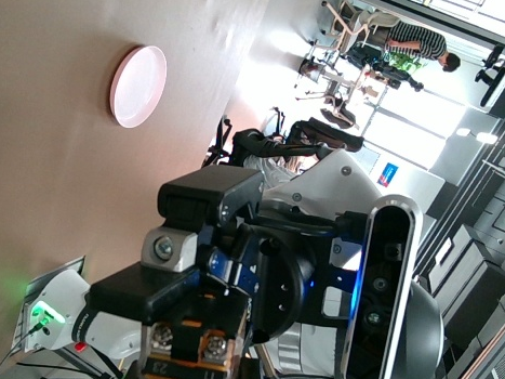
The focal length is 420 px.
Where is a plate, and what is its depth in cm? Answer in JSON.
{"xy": [140, 77], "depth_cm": 90.9}
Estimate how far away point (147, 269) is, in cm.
14.4
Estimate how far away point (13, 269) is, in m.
0.854
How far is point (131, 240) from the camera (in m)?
1.324
